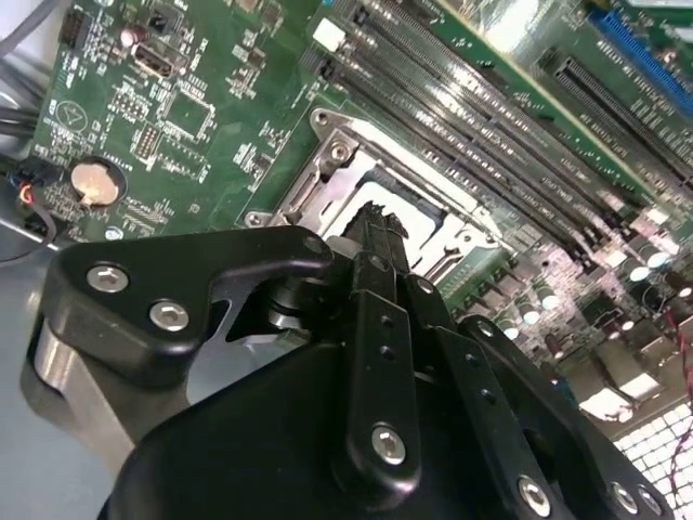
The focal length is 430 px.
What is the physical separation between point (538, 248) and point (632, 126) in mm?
64

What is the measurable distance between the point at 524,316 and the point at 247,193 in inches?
5.79

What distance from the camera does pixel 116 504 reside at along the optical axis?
0.161 feet

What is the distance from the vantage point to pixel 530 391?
0.099 m

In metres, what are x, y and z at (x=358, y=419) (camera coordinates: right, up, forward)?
(0.002, -0.024, 0.064)

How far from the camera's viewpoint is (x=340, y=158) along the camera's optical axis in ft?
0.571

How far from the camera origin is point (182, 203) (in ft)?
0.639

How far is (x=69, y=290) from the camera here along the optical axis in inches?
2.56

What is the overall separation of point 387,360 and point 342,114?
11.8cm

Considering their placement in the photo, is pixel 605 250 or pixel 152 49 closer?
pixel 152 49

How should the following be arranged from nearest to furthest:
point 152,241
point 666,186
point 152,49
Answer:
point 152,241 → point 152,49 → point 666,186

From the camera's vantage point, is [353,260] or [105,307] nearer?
[105,307]

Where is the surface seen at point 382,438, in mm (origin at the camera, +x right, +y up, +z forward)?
(6, -27, 63)

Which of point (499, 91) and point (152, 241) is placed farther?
point (499, 91)

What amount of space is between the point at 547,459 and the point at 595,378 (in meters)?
0.156

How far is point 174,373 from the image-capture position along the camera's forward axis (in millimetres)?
68

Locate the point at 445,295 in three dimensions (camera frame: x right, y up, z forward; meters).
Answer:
(0.051, -0.019, 0.218)

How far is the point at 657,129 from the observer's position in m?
0.170

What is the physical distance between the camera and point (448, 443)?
76mm

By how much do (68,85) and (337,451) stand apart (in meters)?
0.179

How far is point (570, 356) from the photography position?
23.8 cm

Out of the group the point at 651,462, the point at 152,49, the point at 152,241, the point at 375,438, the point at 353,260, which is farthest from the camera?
the point at 651,462

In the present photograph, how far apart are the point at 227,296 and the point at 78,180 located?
13.7 centimetres
